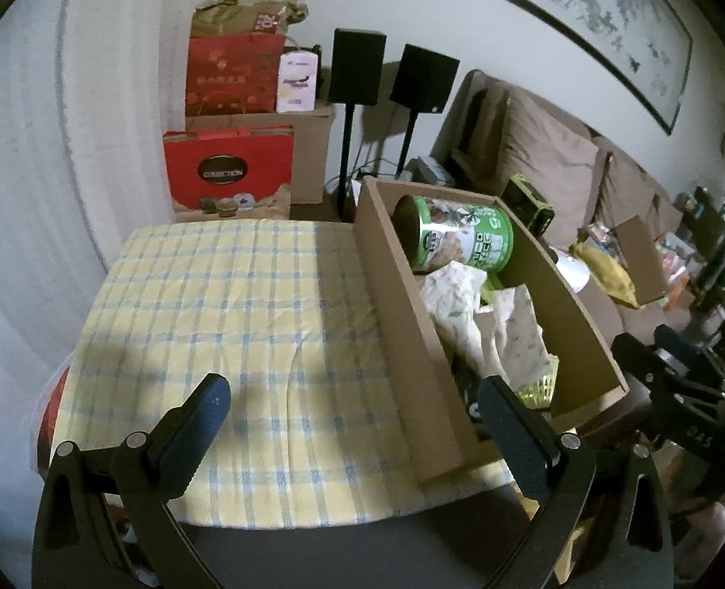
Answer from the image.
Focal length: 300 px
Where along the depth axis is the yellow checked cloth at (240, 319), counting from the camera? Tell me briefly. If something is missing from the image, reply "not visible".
I'd estimate 30.2 cm.
